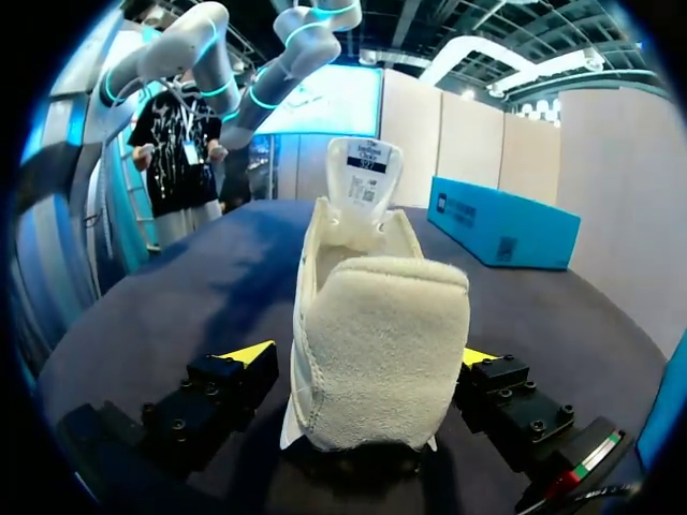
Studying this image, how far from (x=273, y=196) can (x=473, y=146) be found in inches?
82.28

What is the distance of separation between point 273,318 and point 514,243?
0.419 m

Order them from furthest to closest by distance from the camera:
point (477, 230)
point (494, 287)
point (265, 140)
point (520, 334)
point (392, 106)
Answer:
point (265, 140) > point (392, 106) > point (477, 230) > point (494, 287) > point (520, 334)

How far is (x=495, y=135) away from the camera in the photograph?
182.5cm

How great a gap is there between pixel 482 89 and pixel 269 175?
5.556 metres

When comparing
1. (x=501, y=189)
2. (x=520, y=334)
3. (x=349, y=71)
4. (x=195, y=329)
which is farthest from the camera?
(x=501, y=189)

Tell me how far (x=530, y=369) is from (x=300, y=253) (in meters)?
0.357

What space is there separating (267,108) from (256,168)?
1712mm

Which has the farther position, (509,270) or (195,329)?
(509,270)

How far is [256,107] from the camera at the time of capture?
424mm

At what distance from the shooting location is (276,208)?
0.696 metres

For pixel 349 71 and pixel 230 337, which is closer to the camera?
pixel 230 337

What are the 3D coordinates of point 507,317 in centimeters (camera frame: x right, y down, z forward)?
(18.5, 6.6, 23.2)

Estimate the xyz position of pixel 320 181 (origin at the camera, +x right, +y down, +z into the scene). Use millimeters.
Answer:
(-344, -741, 1931)

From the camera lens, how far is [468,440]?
0.103m

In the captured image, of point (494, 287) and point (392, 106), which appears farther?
point (392, 106)

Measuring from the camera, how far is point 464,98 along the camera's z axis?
5.444 ft

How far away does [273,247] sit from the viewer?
38.4cm

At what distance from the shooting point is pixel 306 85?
4.387 ft

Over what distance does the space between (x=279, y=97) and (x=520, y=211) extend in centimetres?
57.6

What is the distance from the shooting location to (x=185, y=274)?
265 millimetres

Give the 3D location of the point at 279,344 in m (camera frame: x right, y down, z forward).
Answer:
(-0.068, 0.070, 0.179)

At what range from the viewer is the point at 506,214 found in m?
0.330
